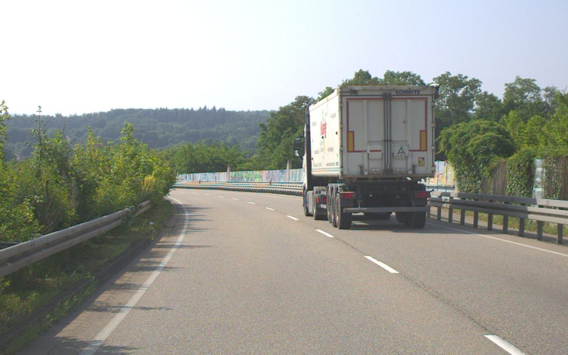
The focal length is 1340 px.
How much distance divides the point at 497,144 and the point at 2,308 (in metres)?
39.0

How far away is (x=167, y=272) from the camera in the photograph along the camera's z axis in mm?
20665

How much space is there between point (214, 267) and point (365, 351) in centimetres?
1007

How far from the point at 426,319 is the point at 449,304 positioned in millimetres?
1497

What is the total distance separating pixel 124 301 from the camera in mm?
16191

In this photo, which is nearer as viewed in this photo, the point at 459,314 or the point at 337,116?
the point at 459,314

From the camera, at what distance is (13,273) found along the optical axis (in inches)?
549

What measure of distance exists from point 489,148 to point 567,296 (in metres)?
35.3

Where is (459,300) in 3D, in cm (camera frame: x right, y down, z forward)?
(210, 146, 1601)

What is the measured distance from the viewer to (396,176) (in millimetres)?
34738

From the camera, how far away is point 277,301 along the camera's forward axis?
15.9 m

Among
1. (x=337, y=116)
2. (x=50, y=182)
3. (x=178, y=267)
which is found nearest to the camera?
(x=50, y=182)

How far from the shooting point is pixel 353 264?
2213 centimetres

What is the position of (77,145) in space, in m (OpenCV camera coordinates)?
(-4.06, -0.64, 26.34)

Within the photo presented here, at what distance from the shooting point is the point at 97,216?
74.2ft

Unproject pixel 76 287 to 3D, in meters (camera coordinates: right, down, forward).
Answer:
(-2.49, 1.31, 16.05)

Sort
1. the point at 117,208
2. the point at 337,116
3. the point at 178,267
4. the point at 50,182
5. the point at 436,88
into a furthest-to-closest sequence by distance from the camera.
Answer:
the point at 337,116, the point at 436,88, the point at 117,208, the point at 178,267, the point at 50,182

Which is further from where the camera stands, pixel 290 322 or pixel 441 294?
pixel 441 294

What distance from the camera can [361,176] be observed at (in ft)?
114

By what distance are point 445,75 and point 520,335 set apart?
73.6 feet

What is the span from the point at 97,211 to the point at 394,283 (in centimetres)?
657

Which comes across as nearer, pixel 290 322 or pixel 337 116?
pixel 290 322

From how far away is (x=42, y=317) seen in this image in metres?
13.1
